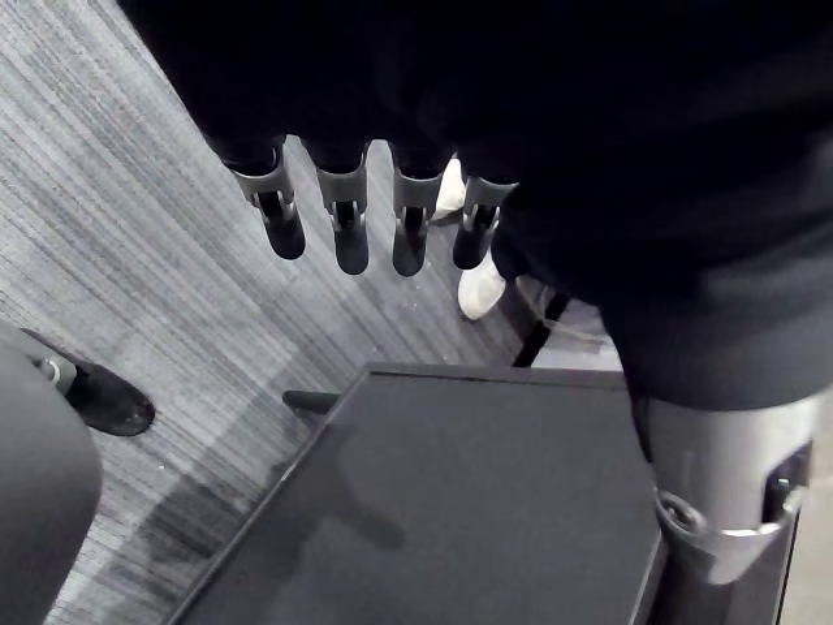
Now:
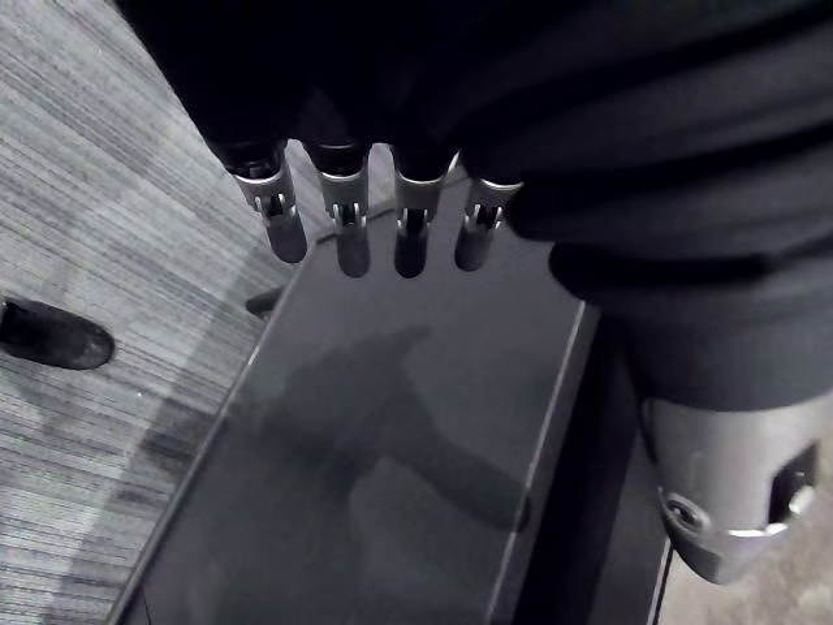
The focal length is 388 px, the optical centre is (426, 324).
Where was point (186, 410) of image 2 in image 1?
[200, 490]
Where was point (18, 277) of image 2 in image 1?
[91, 341]
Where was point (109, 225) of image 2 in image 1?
[185, 308]
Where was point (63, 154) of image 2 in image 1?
[165, 241]
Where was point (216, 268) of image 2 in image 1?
[266, 358]
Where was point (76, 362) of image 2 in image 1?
[116, 429]
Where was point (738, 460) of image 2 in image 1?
on the gripper
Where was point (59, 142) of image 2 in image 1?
[165, 231]
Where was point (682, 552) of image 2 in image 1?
on the gripper
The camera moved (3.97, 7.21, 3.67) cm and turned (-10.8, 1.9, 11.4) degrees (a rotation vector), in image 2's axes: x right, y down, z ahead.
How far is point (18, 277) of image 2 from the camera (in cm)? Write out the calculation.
Same point in image 1: (91, 341)
Lens distortion: small
Corrected for the turn = (91, 341) rotated by (10.8, -1.9, -11.4) degrees = (73, 337)
Shift in y = 337 - 277 = 60 px
Pixels from centre = 337 - 324 = 13 px
Depth = (focal length * move down - pixels from centre * move ahead) / shift = (388 * 7.21 - 13 * 3.67) / 60 = (2797.48 - 47.71) / 60 = 2749.77 / 60 = 45.8 cm
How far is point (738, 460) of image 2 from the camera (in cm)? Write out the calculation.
Same point in image 1: it moves with the camera, so can't triangulate
Estimated depth: about 7.1 cm
